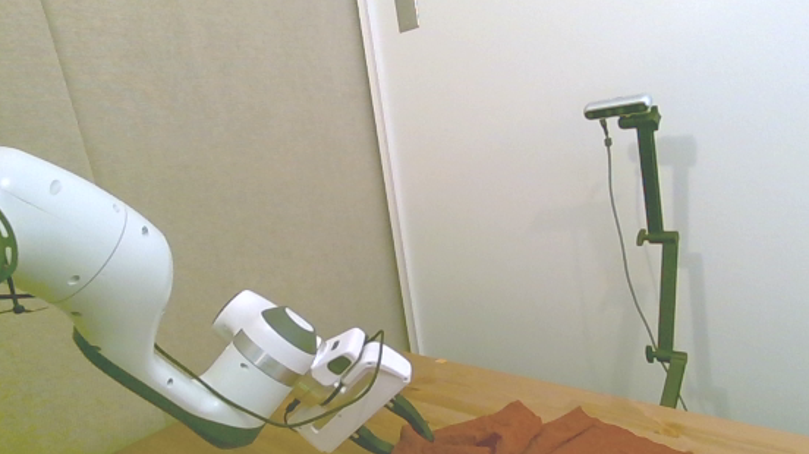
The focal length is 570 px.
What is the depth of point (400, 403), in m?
0.821
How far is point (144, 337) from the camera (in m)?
0.553
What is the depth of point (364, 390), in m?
0.805
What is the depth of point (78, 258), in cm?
47.0
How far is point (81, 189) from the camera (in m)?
0.479
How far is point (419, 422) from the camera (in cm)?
83.6
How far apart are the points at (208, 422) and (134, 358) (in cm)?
13.1
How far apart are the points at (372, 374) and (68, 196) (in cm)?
44.0
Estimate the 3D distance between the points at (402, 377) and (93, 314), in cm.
39.4
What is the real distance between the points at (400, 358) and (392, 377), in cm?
3.1
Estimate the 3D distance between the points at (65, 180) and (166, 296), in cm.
13.4
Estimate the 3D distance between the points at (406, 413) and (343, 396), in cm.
9.4
